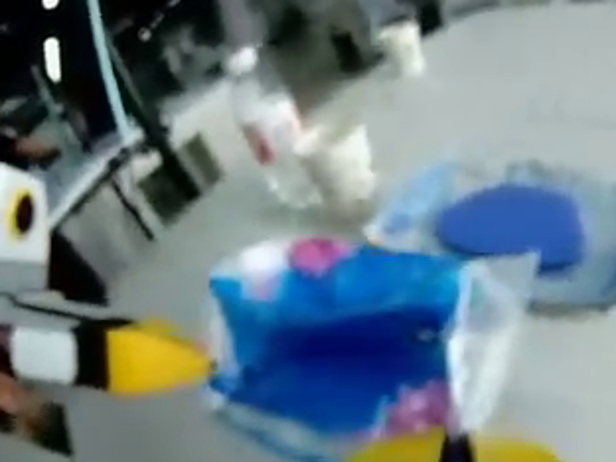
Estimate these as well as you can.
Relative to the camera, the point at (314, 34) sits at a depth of four hundred eighty-nine centimetres.
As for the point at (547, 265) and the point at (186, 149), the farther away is the point at (186, 149).
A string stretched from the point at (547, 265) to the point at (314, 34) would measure five hundred twenty-eight centimetres.
